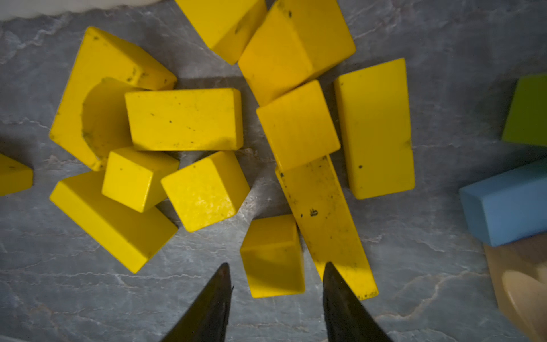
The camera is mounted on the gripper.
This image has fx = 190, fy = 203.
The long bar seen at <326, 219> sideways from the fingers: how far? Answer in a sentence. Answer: Measured sideways from the fingers, the position of the long bar seen at <326, 219> is 28 millimeters right.
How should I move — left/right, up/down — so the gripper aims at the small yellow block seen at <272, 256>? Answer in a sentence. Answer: Depth aside, aligning with the small yellow block seen at <272, 256> needs a move of 2 millimeters left and 4 millimeters up.
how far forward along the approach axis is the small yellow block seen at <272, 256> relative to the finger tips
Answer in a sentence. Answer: In the pointing direction, the distance still to close between the jaws and the small yellow block seen at <272, 256> is 7 millimeters.
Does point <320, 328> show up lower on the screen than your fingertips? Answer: Yes.
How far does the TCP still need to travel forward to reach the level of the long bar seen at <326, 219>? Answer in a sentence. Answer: Along the tool axis, the long bar seen at <326, 219> sits beyond the tool tip by 22 millimeters.
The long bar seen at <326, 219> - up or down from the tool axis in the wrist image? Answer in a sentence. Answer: In the wrist camera image, pointing straight at the long bar seen at <326, 219> requires the gripper to move up.
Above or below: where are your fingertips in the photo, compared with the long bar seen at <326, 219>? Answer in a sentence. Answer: The fingertips appear below the long bar seen at <326, 219> in the photo.
